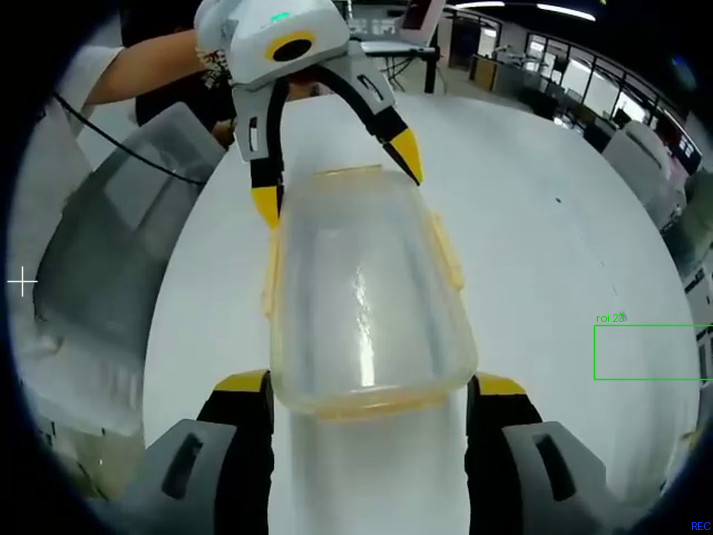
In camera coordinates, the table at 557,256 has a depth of 22.3 cm.
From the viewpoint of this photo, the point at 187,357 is 17.3 cm away.
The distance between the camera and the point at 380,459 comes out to 13.4 cm.
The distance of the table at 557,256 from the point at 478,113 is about 47.3 cm.
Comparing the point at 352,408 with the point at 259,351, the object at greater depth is the point at 259,351.
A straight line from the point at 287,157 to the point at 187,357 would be 31.7 cm long.
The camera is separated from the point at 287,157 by 33.5 cm.
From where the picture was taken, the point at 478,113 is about 46.7 cm away.
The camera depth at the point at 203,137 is 33.1 cm.
